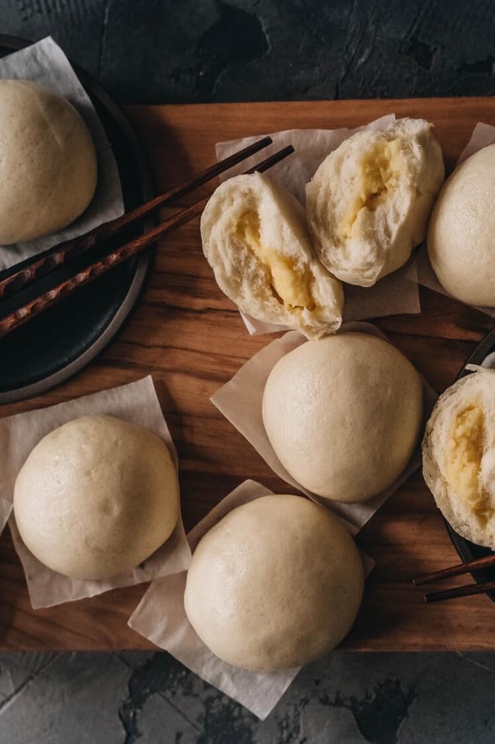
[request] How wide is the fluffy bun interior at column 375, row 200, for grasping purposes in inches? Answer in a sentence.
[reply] Measured across, the fluffy bun interior at column 375, row 200 comes to 2.3 inches.
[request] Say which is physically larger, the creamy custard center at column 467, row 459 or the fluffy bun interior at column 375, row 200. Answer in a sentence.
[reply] Measured along its longest side, the larger of the fluffy bun interior at column 375, row 200 and the creamy custard center at column 467, row 459 is the fluffy bun interior.
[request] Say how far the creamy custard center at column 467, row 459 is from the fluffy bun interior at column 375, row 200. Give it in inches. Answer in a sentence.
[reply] The real-world distance between the creamy custard center at column 467, row 459 and the fluffy bun interior at column 375, row 200 is approximately 5.2 inches.
